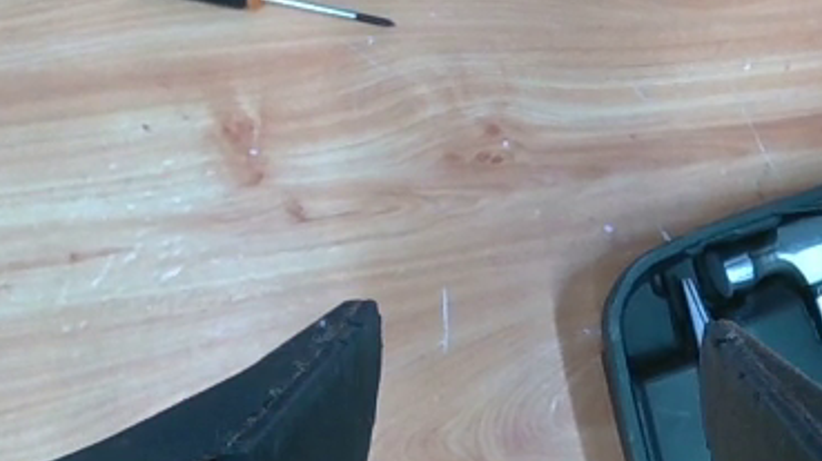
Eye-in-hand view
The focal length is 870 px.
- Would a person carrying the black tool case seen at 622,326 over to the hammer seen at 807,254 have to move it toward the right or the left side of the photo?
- right
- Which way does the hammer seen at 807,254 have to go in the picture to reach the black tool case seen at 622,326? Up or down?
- down
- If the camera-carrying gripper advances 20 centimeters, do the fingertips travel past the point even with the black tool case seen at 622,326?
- yes
